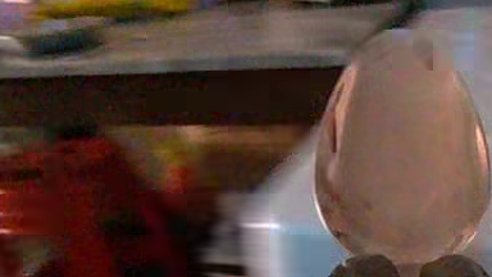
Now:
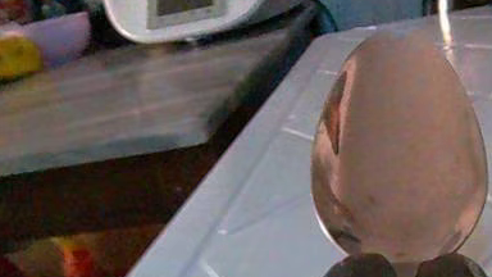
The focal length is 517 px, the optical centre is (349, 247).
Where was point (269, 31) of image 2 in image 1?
[383, 2]
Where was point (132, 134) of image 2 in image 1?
[299, 52]
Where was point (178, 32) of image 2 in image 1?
out of view
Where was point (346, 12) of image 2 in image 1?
out of view
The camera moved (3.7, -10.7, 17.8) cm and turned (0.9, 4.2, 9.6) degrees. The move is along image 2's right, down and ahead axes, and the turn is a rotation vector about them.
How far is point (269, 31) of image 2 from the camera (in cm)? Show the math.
Match in image 1: (383, 2)
Lens distortion: small
With the camera's turn undone = (383, 2) rotated by (-0.9, -4.2, -9.6) degrees = (305, 13)
Shift in x = 305 - 269 = 36 px
Pixels from centre = 305 - 349 = -44 px
Depth = (focal length * move right - pixels from centre * move ahead) / shift = (517 * 3.7 - (-44) * 17.8) / 36 = (1912.9 - (-783.2)) / 36 = 2696.1 / 36 = 74.9 cm
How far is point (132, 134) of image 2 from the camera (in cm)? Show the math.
Match in image 1: (299, 52)
Lens distortion: small
With the camera's turn undone = (299, 52) rotated by (-0.9, -4.2, -9.6) degrees = (229, 73)
Shift in x = 229 - 132 = 97 px
Pixels from centre = 229 - 349 = -120 px
Depth = (focal length * move right - pixels from centre * move ahead) / shift = (517 * 3.7 - (-120) * 17.8) / 97 = (1912.9 - (-2136)) / 97 = 4048.9 / 97 = 41.7 cm
